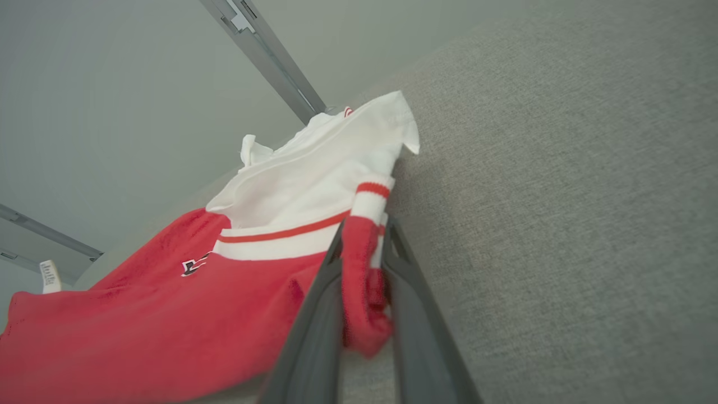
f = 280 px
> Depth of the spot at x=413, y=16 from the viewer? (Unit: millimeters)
543
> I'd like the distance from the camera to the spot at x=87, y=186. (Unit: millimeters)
778
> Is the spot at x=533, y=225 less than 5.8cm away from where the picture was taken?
no
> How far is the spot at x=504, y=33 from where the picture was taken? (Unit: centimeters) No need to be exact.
26
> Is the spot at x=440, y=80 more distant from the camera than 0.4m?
no
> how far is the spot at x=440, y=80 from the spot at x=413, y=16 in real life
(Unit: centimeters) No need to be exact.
38
